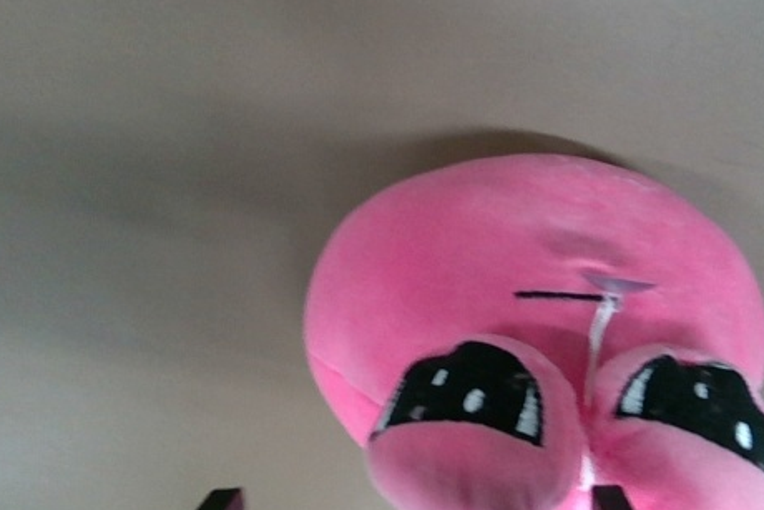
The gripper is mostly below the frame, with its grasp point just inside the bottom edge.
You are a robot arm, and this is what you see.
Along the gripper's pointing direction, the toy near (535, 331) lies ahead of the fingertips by 34 millimeters.
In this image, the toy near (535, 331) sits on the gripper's right.
